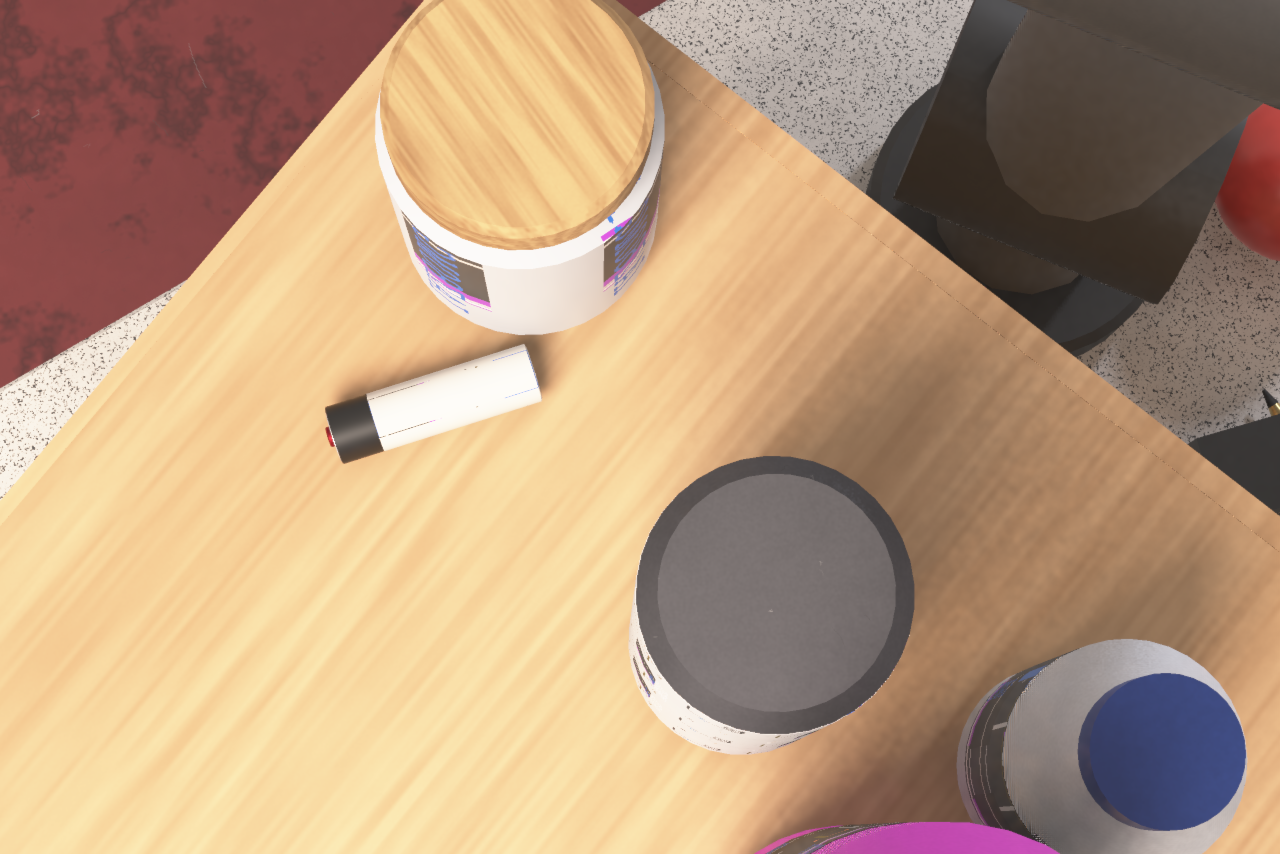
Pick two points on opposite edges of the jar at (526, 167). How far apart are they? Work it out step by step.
Physical size ≈ 6.0 cm
Opposite edges: (380, 167), (661, 167)
Size in the image = 661 − 380 = 281 px
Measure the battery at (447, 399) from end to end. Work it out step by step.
Physical size ≈ 5.1 cm
Opposite edges: (327, 437), (534, 372)
Size in the image = √((534 − 327)² + (437 − 372)²) = 217 px
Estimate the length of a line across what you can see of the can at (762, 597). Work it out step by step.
Physical size ≈ 5.2 cm
Opposite edges: (702, 476), (826, 725)
Size in the image = √((826 − 702)² + (725 − 476)²) = 278 px
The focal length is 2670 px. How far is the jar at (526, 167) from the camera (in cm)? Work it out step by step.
Depth = focal length × physical size ÷ size in the image = 2670 × 6.0 ÷ 281 = 57.0 cm
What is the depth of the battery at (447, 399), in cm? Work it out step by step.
Depth = focal length × physical size ÷ size in the image = 2670 × 5.1 ÷ 217 = 62.8 cm
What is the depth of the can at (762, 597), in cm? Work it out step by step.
Depth = focal length × physical size ÷ size in the image = 2670 × 5.2 ÷ 278 = 49.9 cm
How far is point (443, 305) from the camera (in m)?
0.647
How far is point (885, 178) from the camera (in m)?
1.084
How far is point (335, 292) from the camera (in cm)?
64.7
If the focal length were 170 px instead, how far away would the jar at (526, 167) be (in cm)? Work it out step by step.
Depth = focal length × physical size ÷ size in the image = 170 × 6.0 ÷ 281 = 3.6 cm
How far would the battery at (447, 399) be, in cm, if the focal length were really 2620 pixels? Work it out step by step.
Depth = focal length × physical size ÷ size in the image = 2620 × 5.1 ÷ 217 = 61.6 cm
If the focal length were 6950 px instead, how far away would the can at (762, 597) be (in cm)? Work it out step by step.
Depth = focal length × physical size ÷ size in the image = 6950 × 5.2 ÷ 278 = 130.0 cm
